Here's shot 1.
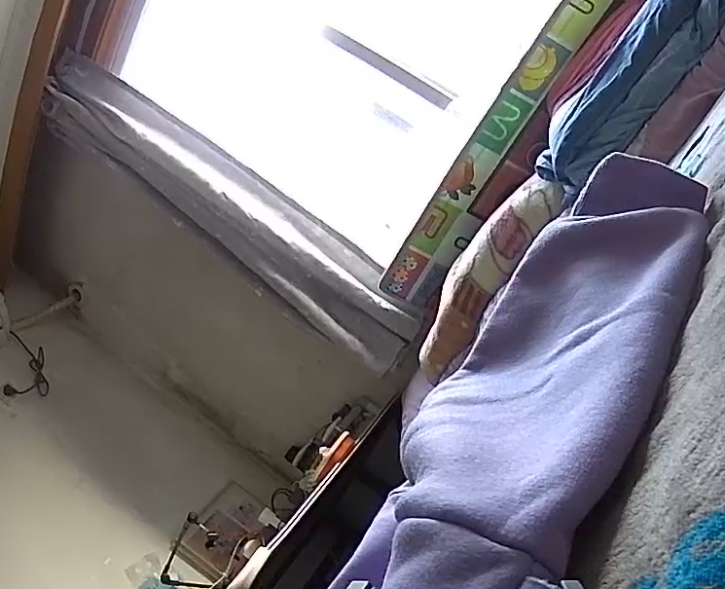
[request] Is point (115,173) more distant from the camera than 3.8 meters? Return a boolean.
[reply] false
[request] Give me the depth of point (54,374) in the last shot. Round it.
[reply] around 2.7 meters
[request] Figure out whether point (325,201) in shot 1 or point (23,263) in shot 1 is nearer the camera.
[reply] point (325,201) in shot 1
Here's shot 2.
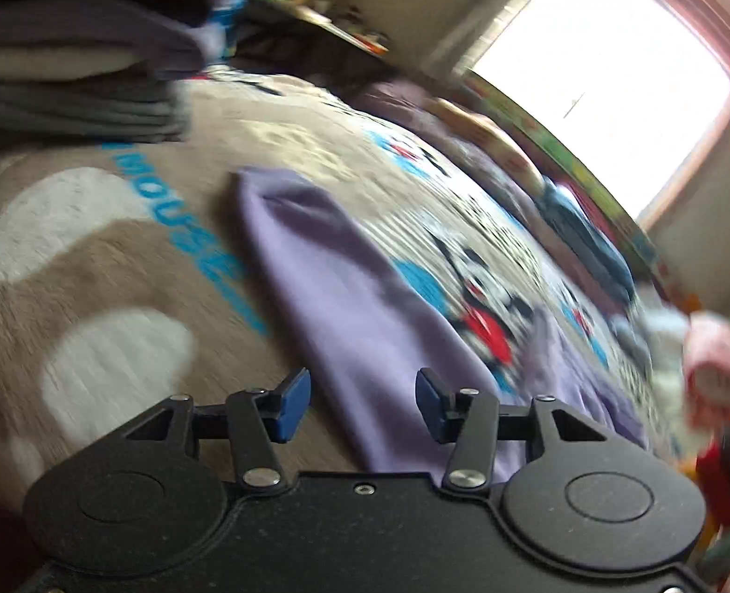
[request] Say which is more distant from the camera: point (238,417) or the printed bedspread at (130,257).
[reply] the printed bedspread at (130,257)
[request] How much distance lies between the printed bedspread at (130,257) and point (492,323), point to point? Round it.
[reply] around 0.4 meters
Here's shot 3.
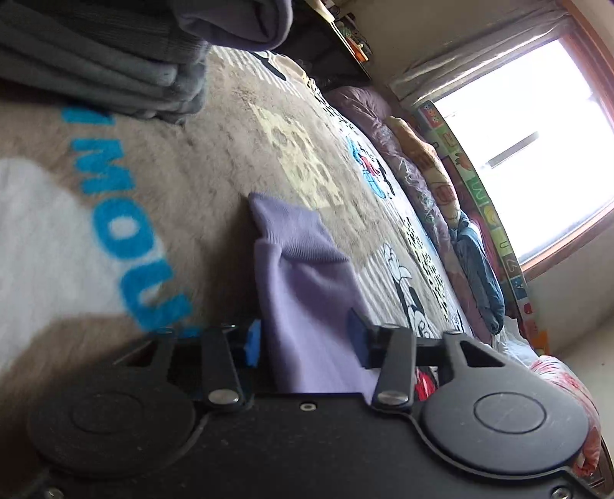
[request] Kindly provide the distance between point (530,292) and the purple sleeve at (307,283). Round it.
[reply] around 2.0 meters
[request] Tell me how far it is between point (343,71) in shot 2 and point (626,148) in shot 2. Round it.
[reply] around 1.7 meters
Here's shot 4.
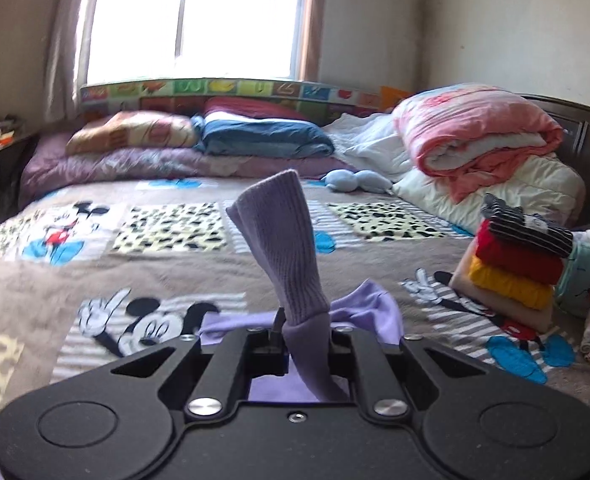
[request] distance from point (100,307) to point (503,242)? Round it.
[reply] around 0.7 meters
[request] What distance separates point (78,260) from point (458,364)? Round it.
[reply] around 0.7 meters
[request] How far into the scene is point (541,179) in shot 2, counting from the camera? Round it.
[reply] around 1.2 meters
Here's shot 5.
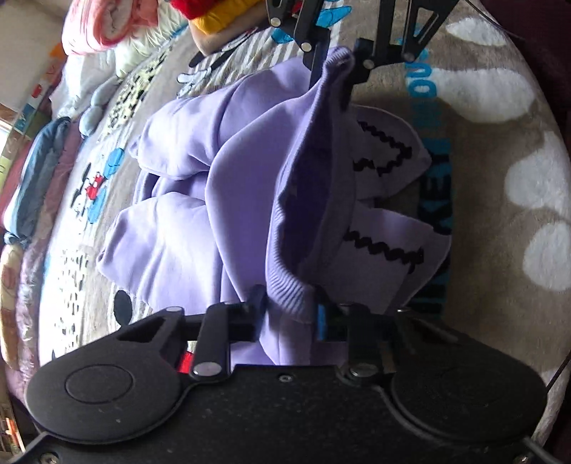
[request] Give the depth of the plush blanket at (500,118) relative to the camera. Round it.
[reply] around 0.2 meters
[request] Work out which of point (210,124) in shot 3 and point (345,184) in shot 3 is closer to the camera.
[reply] point (210,124) in shot 3
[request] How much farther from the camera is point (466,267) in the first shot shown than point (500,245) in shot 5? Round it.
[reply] 1.5 meters
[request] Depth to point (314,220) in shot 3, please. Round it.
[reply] around 0.2 meters
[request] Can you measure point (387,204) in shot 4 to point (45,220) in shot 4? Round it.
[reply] around 1.1 meters
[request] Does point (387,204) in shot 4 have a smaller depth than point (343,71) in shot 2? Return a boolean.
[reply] true
